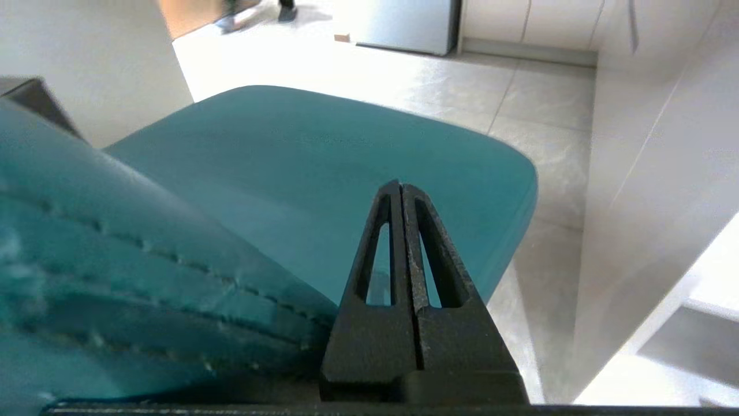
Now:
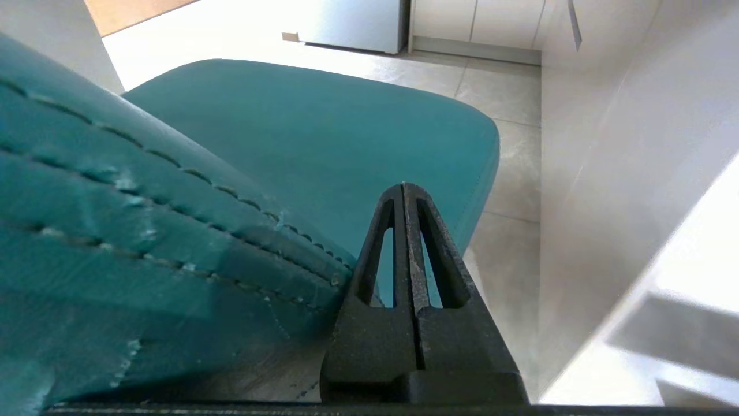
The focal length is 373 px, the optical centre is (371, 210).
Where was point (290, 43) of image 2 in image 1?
[341, 43]
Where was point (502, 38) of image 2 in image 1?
[556, 39]
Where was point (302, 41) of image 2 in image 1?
[353, 42]
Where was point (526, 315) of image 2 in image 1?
[564, 323]
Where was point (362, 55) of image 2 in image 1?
[410, 57]
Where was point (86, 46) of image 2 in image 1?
[160, 50]
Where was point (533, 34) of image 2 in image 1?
[589, 34]
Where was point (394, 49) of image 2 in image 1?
[442, 51]
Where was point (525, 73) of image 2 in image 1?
[579, 75]
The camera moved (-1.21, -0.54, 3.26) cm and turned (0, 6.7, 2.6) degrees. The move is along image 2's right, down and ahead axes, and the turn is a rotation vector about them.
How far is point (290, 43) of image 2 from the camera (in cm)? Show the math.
Same point in image 1: (341, 43)
Lens distortion: small
With the camera's turn undone = (341, 43) rotated by (0, -6.7, -2.6) degrees = (289, 43)
Parallax in x = 289 − 290 = -1 px, too small to triangulate
Estimated depth ≈ 203.1 cm
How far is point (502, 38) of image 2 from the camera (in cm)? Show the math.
Same point in image 1: (556, 39)
Lens distortion: small
With the camera's turn undone = (556, 39) rotated by (0, -6.7, -2.6) degrees = (497, 40)
Parallax in x = 497 − 502 = -5 px, too small to triangulate
Estimated depth ≈ 182.3 cm
